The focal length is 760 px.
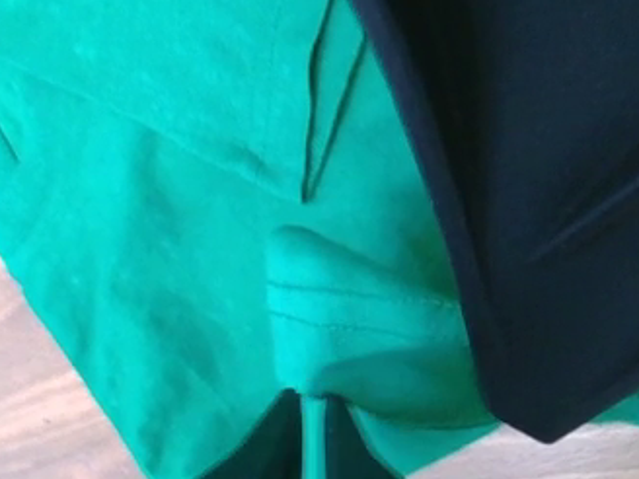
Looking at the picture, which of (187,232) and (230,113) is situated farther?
(187,232)

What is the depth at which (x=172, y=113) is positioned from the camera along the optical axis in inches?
9.19

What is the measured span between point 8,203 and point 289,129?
13.3 centimetres

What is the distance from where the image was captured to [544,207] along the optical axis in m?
0.09

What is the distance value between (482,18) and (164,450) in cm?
21.6

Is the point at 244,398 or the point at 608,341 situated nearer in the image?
the point at 608,341

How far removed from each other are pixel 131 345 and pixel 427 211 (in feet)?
0.40

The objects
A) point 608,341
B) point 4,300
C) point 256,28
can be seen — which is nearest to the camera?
point 608,341

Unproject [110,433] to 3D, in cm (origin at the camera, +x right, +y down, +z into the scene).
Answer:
(-8.9, 8.2, 31.8)

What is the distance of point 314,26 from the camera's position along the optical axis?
19.8 cm

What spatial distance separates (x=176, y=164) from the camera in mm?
243

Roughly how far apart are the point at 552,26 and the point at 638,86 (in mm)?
10

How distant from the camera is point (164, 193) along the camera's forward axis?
0.25 m

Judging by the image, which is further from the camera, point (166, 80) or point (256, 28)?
point (166, 80)

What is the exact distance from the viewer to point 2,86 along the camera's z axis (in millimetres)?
274

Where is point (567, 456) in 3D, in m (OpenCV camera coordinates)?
(0.068, 0.060, 0.203)

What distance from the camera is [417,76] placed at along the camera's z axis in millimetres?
78

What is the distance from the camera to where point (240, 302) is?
249 millimetres

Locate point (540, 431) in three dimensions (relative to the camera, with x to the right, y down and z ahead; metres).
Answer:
(0.034, 0.029, 0.113)

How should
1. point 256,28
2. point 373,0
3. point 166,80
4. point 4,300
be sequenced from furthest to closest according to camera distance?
point 4,300, point 166,80, point 256,28, point 373,0

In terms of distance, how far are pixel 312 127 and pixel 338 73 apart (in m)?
0.02

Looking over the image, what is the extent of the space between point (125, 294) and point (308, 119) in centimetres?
10.0

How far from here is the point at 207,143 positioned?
23.0cm
